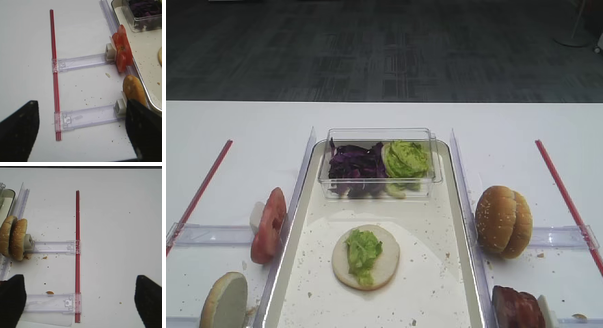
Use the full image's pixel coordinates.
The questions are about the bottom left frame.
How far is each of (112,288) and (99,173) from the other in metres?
0.44

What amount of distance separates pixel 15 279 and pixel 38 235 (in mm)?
333

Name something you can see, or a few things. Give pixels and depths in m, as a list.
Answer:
- sesame buns [13, 237]: 0.329 m
- white table [123, 227]: 0.452 m

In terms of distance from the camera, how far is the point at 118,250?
40.7cm

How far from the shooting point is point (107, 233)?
1.437ft

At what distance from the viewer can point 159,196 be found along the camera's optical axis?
1.737ft

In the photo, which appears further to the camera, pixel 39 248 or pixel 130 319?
pixel 39 248

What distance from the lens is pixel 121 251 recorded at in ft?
1.33

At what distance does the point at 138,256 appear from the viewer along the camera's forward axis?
0.40 metres

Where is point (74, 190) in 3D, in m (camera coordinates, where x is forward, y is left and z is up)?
(0.542, 0.021, 0.189)

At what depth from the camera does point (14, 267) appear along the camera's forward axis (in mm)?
375

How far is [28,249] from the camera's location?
387mm

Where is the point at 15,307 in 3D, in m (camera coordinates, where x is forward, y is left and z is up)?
(0.104, 0.041, -0.037)

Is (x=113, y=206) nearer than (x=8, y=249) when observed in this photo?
No

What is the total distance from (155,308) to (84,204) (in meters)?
0.44

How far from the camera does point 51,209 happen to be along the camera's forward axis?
1.598 feet

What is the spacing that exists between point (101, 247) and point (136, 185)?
29.5 centimetres

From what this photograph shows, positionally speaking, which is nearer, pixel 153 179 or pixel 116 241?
pixel 116 241
